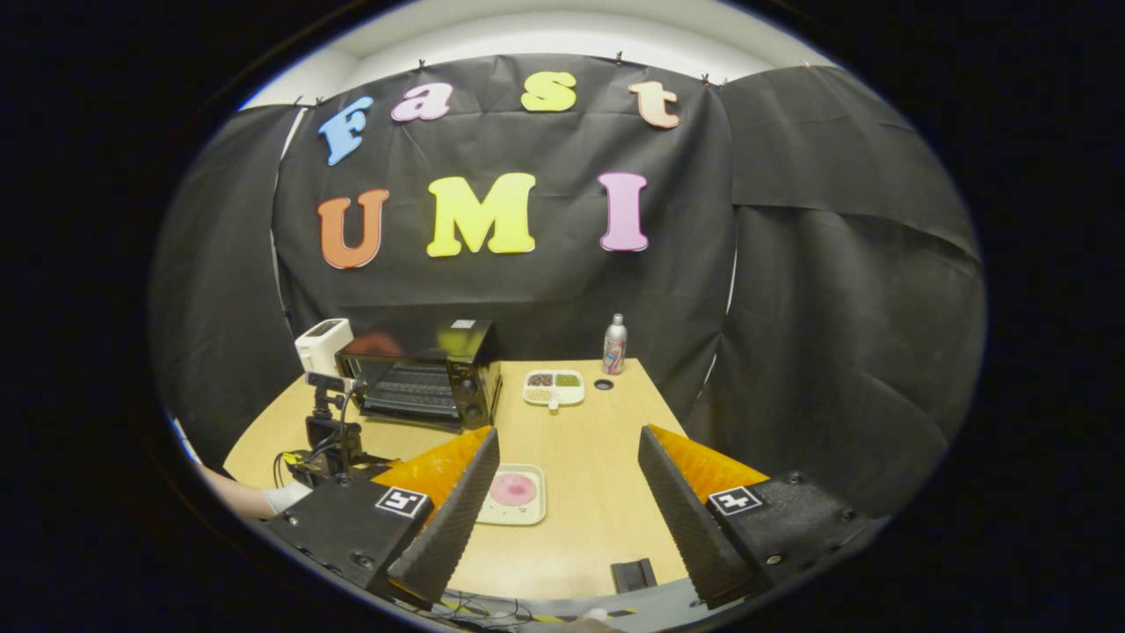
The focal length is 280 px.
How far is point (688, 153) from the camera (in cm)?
78.3
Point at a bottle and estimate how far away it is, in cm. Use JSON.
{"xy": [615, 332], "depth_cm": 78.4}
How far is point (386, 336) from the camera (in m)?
0.60
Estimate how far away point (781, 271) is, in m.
0.69
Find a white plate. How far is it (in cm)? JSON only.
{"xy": [505, 515], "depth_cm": 34.4}
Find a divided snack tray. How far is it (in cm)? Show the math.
Location: (552, 394)
Edge pixels: (523, 390), (584, 390)
Size in the image = 584 - 523 = 61 px
Physical size: about 15.8 cm
Depth = focal length * physical size / size in the image = 280 * 15.8 / 61 = 72.5 cm
